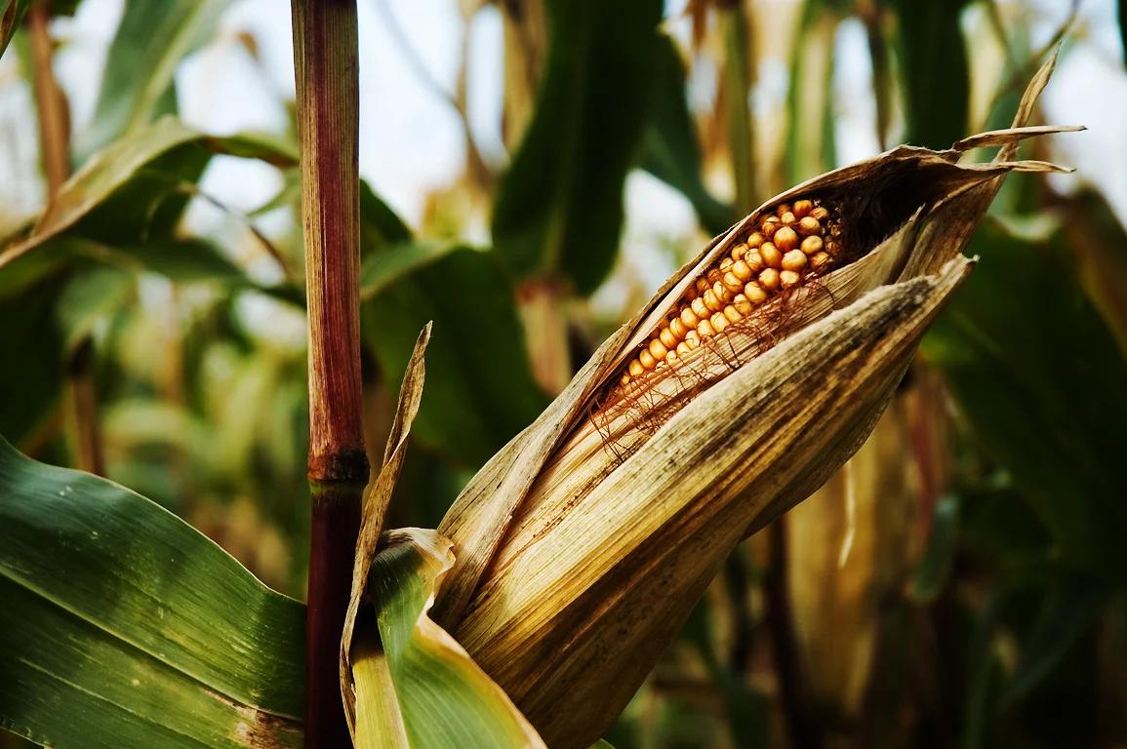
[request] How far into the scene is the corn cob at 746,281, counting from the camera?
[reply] 16 inches
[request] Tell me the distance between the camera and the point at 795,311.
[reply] 16 inches
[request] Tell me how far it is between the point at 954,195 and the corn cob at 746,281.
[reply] 3 inches
